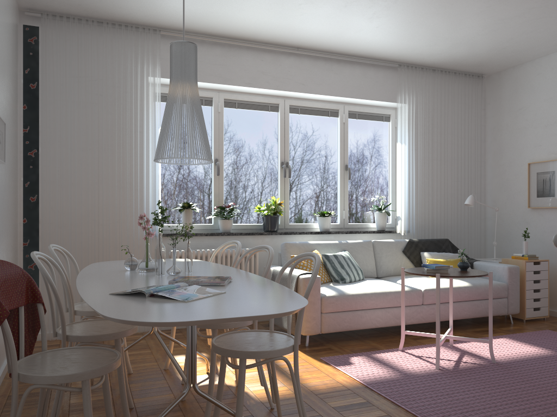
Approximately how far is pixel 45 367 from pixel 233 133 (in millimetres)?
3685

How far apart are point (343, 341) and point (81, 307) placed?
2.21m

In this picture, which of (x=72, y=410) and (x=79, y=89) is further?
(x=79, y=89)

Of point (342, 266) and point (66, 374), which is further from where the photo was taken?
point (342, 266)

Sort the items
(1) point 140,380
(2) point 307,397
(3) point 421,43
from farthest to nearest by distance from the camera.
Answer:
(3) point 421,43
(1) point 140,380
(2) point 307,397

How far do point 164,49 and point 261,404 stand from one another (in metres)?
3.46

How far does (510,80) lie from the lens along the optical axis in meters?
5.86

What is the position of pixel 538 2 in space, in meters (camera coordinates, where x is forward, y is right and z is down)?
(4.06, 2.19, -1.81)

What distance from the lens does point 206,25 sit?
4.56 meters

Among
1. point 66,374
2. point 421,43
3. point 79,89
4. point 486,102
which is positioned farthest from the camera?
point 486,102

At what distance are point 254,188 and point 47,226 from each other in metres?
2.10

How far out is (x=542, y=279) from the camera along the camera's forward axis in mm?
5076

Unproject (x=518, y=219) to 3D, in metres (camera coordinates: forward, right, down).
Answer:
(5.75, 2.86, 0.03)

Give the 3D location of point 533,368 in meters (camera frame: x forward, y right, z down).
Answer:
(3.44, 1.82, 1.08)

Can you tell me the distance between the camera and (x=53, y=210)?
13.9 ft

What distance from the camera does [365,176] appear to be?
5.84m

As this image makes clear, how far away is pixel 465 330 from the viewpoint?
4.65 meters

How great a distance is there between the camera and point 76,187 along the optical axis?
4313 millimetres

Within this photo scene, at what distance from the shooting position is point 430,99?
19.0ft

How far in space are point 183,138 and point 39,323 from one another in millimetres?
1051

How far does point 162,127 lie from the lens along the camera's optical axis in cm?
235

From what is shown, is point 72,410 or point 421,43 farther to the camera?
point 421,43

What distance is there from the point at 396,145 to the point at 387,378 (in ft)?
11.4
